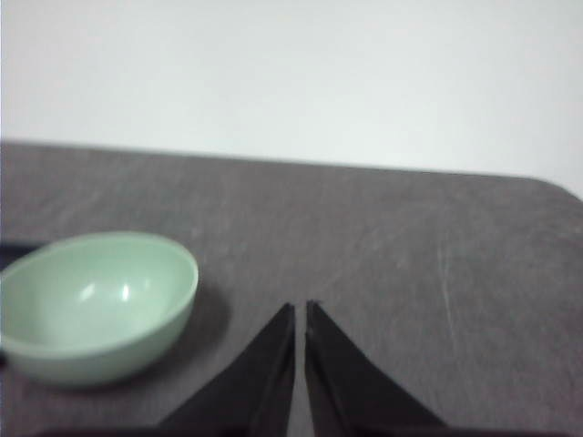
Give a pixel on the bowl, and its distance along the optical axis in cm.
x=97, y=305, 36 centimetres
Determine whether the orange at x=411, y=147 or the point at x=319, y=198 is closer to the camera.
I'd need a view that shows the orange, and this one doesn't.
